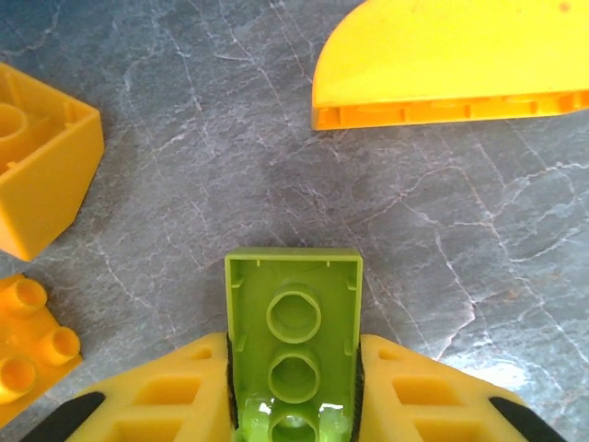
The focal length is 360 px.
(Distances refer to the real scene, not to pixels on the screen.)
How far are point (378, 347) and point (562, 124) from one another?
7.3cm

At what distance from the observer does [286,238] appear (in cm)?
9.8

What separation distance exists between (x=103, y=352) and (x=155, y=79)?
0.259ft

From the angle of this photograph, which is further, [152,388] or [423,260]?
[423,260]

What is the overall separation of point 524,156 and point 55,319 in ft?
0.45

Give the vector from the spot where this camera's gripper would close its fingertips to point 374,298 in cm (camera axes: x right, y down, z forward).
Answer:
(2.2, -1.4, 0.5)

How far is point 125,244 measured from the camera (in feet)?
0.33

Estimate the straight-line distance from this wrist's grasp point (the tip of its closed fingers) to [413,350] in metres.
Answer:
0.03

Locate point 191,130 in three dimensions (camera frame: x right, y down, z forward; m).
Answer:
(-0.026, -0.024, 0.097)

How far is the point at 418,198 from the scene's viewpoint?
0.10m

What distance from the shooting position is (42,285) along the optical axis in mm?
104

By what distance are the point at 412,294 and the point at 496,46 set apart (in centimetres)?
6.2

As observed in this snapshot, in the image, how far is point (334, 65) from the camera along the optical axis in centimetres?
6.3

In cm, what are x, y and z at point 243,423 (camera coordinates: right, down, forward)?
(-0.9, 4.0, 7.1)

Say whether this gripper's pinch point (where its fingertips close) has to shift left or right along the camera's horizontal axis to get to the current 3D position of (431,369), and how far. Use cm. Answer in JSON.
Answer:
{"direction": "right", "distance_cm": 2.7}

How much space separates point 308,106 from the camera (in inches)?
3.71

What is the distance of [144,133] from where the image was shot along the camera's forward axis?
9.7 centimetres

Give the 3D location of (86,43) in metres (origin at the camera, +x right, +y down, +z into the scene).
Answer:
(-0.054, -0.047, 0.096)

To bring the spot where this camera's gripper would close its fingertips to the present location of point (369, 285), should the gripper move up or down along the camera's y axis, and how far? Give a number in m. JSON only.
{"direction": "up", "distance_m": 0.017}

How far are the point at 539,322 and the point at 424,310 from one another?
31mm

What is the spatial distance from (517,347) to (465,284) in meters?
0.02

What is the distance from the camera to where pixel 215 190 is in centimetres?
9.8

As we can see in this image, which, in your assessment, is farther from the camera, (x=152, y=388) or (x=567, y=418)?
(x=567, y=418)

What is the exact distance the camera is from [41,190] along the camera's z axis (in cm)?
8.2
